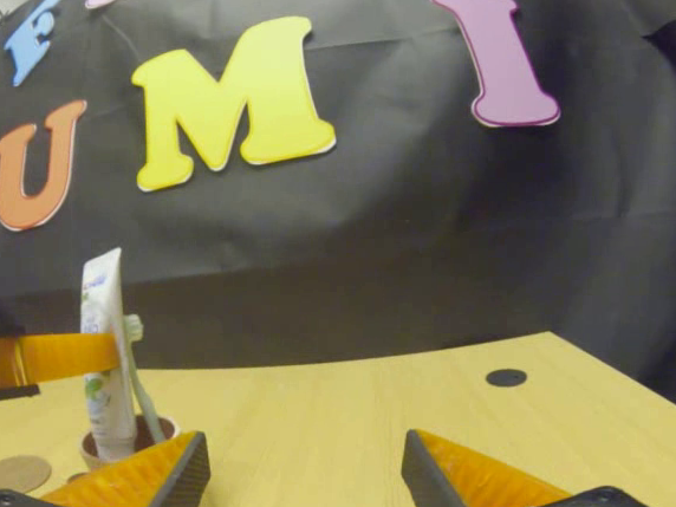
**I wonder if the spot at column 189, row 461 is further away from the camera than the coaster located at column 15, row 473. (Y/N)**
N

**From this vantage point, how far off is the spot at column 597, row 221?**
Approximately 18.8 inches

**If I'm looking through this camera, how far away is the spot at column 368, row 277?**
Approximately 21.2 inches

**I want to know how far the spot at column 552, row 317 is from the camera.**
Approximately 20.2 inches

**Length of the straight line joining the coaster located at column 15, row 473 and the spot at column 189, row 461?**
Approximately 14.9 inches

**Camera-to-spot at column 255, row 187 range?**
Approximately 21.9 inches

**Estimate how far from the lens the spot at column 387, row 2 is.**
Approximately 20.8 inches

**How far back from the lens is the spot at column 200, row 254?**
Approximately 22.1 inches

